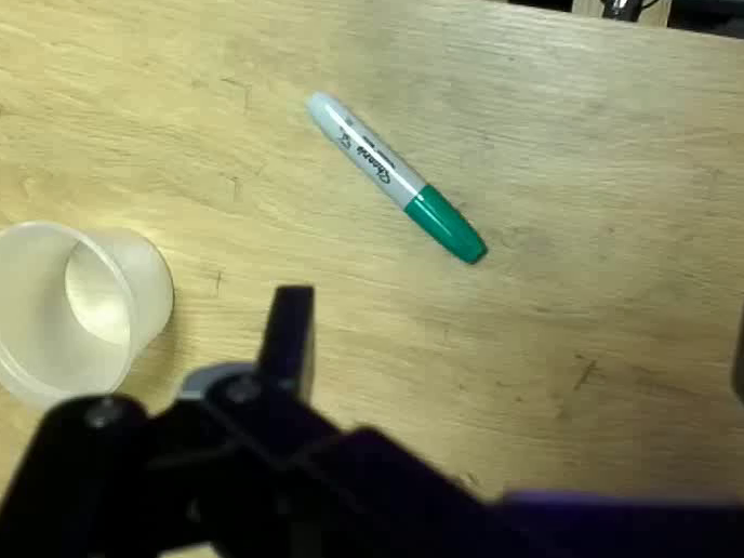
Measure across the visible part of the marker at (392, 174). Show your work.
True size ≈ 14.0 cm
Edge pixels: (311, 96), (481, 258)
Apparent size = √((481 − 311)² + (258 − 96)²) = 235 px
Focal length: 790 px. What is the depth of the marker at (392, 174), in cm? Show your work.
Depth = focal length × true size ÷ apparent size = 790 × 14.0 ÷ 235 = 47.1 cm
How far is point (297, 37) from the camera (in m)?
0.48
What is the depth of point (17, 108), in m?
0.54
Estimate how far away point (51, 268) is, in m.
0.53
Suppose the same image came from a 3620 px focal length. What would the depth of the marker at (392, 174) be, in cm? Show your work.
Depth = focal length × true size ÷ apparent size = 3620 × 14.0 ÷ 235 = 215.7 cm
